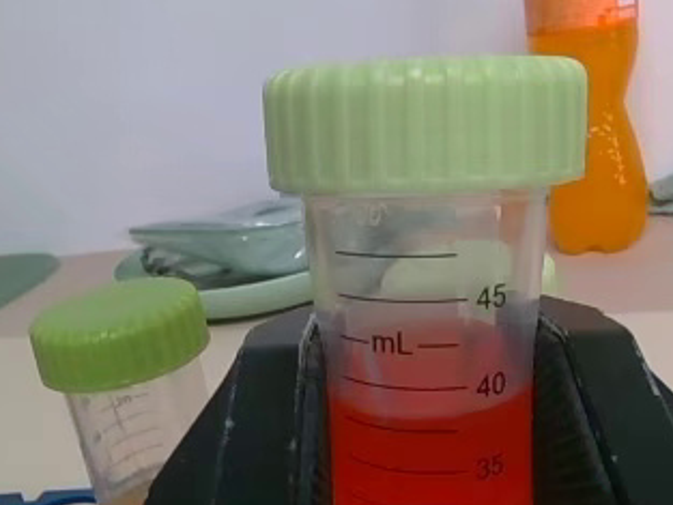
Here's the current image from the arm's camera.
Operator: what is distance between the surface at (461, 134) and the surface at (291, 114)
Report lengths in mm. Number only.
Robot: 16
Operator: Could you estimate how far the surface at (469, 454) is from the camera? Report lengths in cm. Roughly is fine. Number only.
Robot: 9
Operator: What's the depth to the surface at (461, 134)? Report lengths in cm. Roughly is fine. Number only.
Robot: 8
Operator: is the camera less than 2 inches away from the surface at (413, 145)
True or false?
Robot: False.
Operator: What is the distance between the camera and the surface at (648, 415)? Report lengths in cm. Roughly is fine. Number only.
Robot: 7
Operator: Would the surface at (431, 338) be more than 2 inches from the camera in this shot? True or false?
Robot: True.
